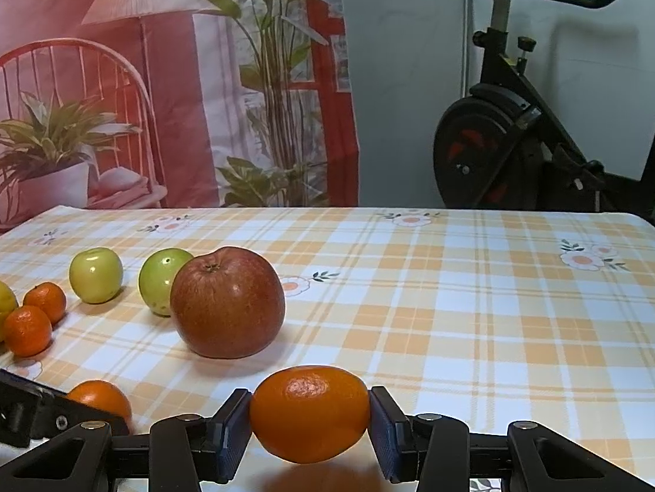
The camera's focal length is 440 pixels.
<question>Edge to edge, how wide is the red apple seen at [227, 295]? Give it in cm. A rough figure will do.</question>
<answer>Approximately 6 cm</answer>
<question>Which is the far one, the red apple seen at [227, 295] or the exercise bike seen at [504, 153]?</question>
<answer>The exercise bike</answer>
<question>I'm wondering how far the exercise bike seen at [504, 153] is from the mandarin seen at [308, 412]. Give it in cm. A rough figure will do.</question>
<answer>Approximately 121 cm</answer>
